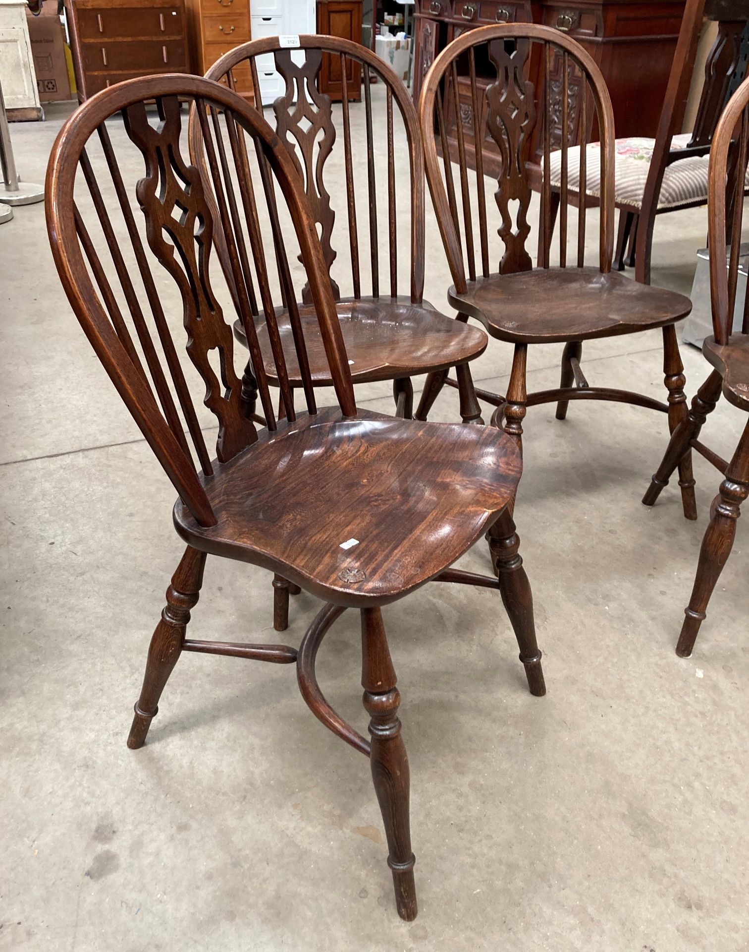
What's the camera depth reading for pixel [539, 700]? Answer: 1.66 m
Report the depth value at the hoop back chair at [280, 468]. Answer: 1.47 m
Work out how far pixel [491, 714] is from the camera's viewpoint. Answer: 1.64 m
Work out how far pixel [105, 679] is from the camera's viewpoint. Answer: 1.68 m
please estimate depth for pixel [78, 690] Answer: 1.66 m
If I drew a straight line from pixel [105, 679] to the hoop back chair at [280, 468], how long would it be? Answer: 0.43 m
